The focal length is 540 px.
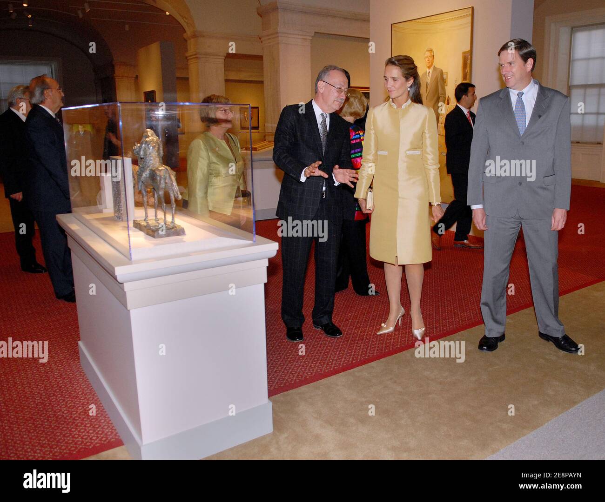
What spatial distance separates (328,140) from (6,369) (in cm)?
250

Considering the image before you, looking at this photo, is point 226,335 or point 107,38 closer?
point 226,335

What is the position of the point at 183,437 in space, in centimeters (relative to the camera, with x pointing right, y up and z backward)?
(-52, -82, -238)

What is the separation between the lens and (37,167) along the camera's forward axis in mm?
4461

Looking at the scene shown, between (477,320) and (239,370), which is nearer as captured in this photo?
(239,370)

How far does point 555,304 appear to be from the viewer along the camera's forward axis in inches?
138

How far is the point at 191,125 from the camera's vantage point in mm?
2354

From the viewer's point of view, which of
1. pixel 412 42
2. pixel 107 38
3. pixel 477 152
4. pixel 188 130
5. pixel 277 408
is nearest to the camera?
pixel 188 130

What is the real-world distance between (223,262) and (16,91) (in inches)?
172

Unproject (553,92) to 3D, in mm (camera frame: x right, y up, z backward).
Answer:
(1488, 942, -3225)

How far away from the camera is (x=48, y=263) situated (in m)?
4.60

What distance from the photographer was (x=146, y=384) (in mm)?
2268

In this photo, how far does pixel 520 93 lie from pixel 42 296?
13.8 feet

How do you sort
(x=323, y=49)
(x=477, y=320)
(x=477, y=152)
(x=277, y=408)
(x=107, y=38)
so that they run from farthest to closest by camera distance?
1. (x=107, y=38)
2. (x=323, y=49)
3. (x=477, y=320)
4. (x=477, y=152)
5. (x=277, y=408)

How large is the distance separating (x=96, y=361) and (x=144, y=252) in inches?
45.4

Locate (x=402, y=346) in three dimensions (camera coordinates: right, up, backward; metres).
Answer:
(0.67, -0.64, -3.64)

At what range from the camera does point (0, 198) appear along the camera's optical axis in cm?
1123

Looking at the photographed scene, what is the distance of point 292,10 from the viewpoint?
400 inches

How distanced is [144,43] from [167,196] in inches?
627

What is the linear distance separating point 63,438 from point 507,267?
2.70 m

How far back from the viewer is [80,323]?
3.41 metres

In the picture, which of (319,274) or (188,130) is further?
(319,274)

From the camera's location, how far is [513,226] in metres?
3.39
